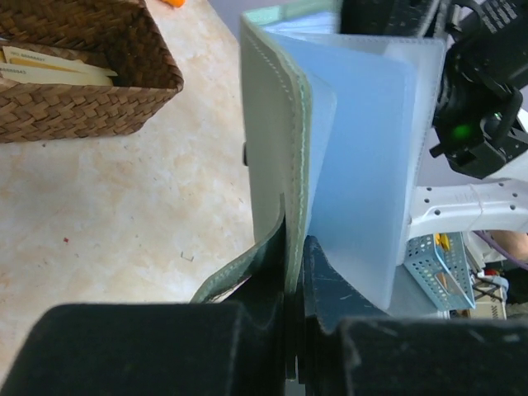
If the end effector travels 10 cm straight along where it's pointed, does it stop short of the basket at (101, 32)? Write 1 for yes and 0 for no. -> 1
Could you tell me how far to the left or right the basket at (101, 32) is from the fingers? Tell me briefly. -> For the basket at (101, 32): 19.1 cm left.
